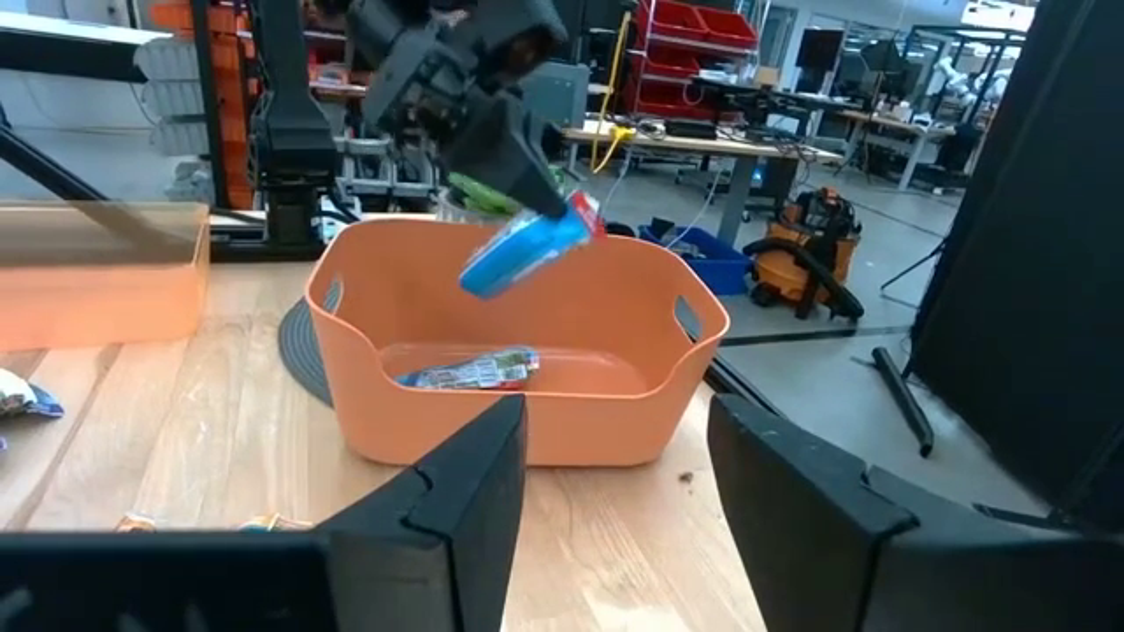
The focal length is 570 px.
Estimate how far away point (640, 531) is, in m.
0.361
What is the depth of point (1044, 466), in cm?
169.4
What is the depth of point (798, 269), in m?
2.748
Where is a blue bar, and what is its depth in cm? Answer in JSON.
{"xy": [524, 250], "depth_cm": 34.6}
